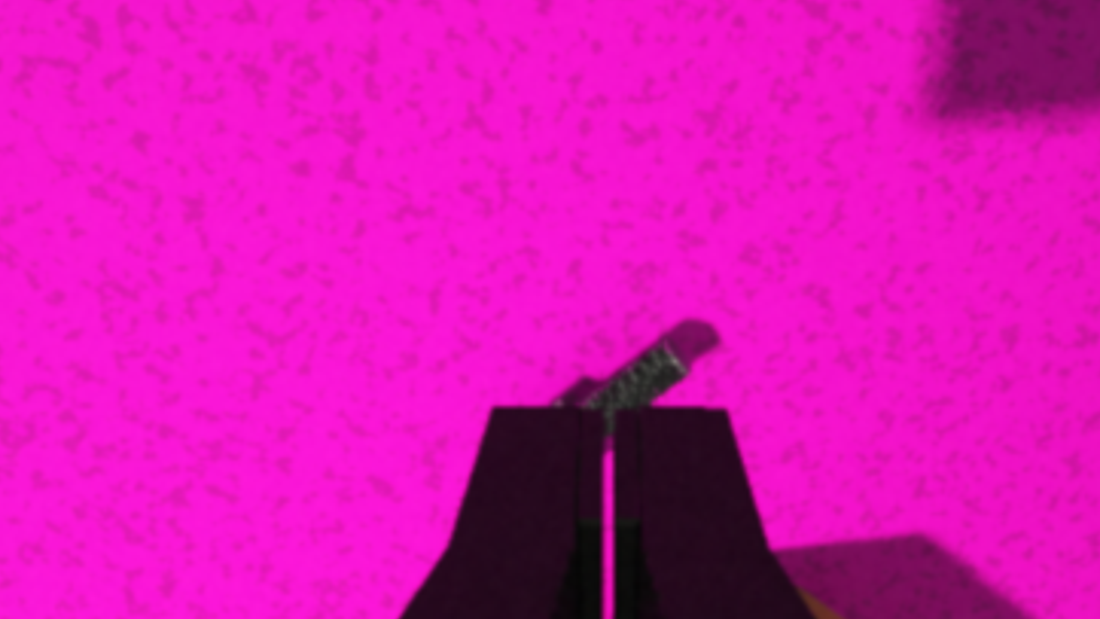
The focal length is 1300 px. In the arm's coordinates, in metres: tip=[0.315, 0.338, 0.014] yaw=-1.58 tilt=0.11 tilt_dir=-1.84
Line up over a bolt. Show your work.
Bolt: pixel (638, 382)
Spot straight below the gripper: (549, 144)
Gap right in the picture ≈ 0.013 m
Gap up in the picture ≈ -0.039 m
Picture right, in the arm's axes = (cos(yaw), sin(yaw)) = (cos(-1.58), sin(-1.58)) = (-0.009, -1.000)
Picture up, in the arm's axes = (-sin(yaw), cos(yaw)) = (1.000, -0.009)
Move = gap right × picture right + gap up × picture up = 0.013 × (-0.009, -1.000) + (-0.039) × (1.000, -0.009) = (-0.039, -0.013) m
New position = tip + move = (0.315, 0.338) + (-0.039, -0.013) = (0.276, 0.325) m
Length of the move = √((-0.039)² + (-0.013)²) = 0.041 m
Lined up already (within 0.02 m)? 0.041 ≥ 0.02, so no
